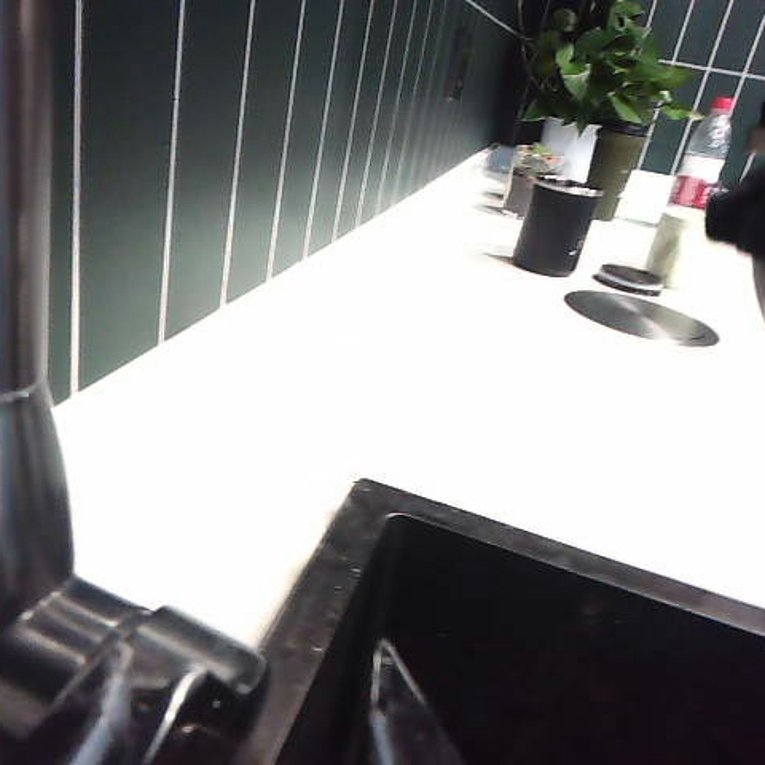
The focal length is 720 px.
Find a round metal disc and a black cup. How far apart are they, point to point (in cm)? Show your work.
Round metal disc: at (630, 314), depth ≈ 81.0 cm
Black cup: at (561, 206), depth ≈ 85.8 cm
Offset in the image plane ≈ 14.6 cm
Depth offset = 85.8 − 81.0 = 4.8 cm
Total distance = √(offset in the image plane² + depth offset²) = √(14.6² + 4.8²) = 15.4 cm
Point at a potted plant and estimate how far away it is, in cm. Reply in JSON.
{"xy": [601, 80], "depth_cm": 144.3}
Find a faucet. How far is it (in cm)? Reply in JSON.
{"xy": [31, 665], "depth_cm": 16.7}
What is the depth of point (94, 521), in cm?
35.0
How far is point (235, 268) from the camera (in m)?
0.476
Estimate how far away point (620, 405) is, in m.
0.577
